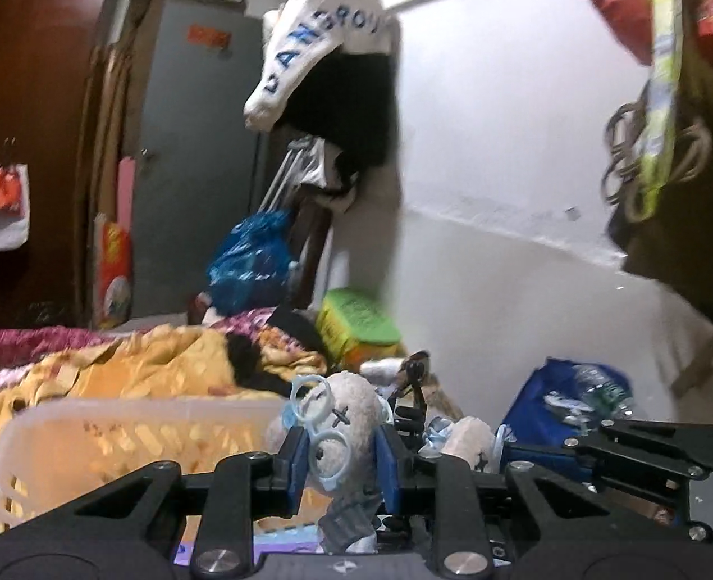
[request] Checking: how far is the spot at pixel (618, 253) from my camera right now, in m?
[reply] 0.65
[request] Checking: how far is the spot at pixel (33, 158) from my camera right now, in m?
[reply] 1.54
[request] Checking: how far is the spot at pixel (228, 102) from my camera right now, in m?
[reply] 2.24
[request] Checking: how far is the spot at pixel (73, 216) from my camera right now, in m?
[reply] 1.73
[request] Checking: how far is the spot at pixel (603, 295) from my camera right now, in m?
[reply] 0.68
